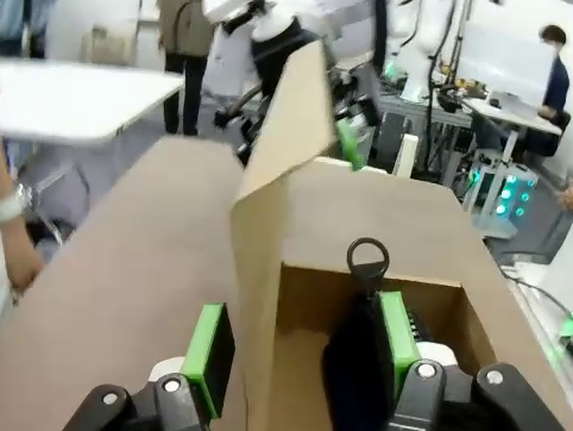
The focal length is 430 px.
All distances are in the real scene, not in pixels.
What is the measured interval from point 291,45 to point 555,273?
2.255 feet

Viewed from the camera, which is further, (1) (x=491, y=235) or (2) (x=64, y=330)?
(1) (x=491, y=235)

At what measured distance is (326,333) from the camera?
0.432 meters

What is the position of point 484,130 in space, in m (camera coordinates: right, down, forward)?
(1.183, -0.503, 2.359)

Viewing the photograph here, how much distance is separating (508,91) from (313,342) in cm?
231.1

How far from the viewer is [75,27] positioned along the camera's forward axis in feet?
12.004

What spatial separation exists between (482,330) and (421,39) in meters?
2.014

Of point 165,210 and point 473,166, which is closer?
point 165,210

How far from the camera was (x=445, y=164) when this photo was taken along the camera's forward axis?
236.3cm

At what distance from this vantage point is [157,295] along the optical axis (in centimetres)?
44.1

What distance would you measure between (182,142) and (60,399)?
23.32 inches

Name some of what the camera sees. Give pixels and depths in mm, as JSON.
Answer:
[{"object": "pouch", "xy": [352, 370], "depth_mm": 346}]

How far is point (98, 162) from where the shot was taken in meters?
2.445

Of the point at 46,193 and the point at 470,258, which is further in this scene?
the point at 46,193

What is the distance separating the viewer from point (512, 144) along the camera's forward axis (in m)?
2.241

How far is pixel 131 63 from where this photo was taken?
3376 millimetres

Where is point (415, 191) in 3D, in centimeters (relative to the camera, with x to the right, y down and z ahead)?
(24.7, -4.6, 80.0)

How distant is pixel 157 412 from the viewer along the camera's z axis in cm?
10.0
